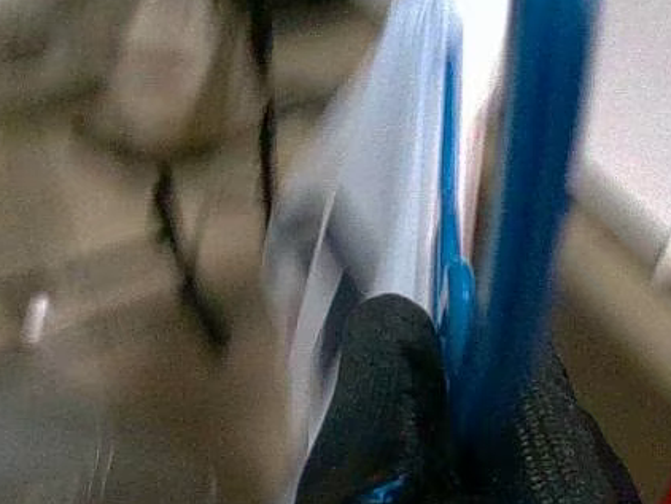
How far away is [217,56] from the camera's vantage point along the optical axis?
83.6 cm

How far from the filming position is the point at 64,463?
0.465 metres

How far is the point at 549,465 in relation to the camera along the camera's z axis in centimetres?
5.8

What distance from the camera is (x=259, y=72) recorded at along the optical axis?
0.918 meters

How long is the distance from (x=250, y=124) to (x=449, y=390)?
2.936 feet

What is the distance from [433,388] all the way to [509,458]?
0.038 ft

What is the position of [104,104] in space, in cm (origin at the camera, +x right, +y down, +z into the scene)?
(-30.2, -19.3, 87.9)

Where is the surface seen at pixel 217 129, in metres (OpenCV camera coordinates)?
(-0.164, -0.170, 0.921)

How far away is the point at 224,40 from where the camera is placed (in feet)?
2.743

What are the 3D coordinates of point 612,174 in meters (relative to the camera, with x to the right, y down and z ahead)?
(0.149, -0.042, 0.332)

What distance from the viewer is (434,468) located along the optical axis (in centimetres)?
6.0

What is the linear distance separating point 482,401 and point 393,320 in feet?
0.057

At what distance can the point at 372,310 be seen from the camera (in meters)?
0.084

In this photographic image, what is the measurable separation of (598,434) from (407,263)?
0.171 feet

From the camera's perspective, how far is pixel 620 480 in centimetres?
6.0

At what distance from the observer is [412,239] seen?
0.114 metres
